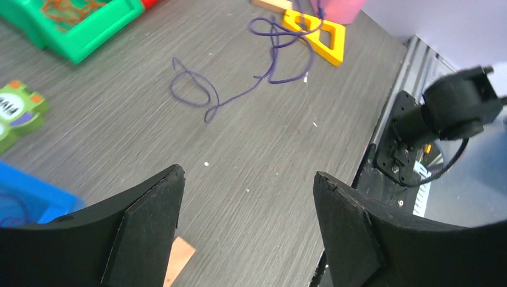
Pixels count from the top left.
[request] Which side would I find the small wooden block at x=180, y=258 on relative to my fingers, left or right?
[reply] left
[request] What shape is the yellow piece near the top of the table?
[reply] It is an angular frame with an open middle.
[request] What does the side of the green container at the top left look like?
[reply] Its side has a pattern of openings, like a basket.
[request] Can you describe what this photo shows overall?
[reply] Two dark gripper fingers reach in from the bottom over a grey tabletop. A loose purple cord lies across the table, with colourful containers and toy-like pieces around the edges. Black robotic equipment with cables is visible on the right.
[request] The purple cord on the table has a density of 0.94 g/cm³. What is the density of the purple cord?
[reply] The purple cord's density is 0.94 g/cm³.
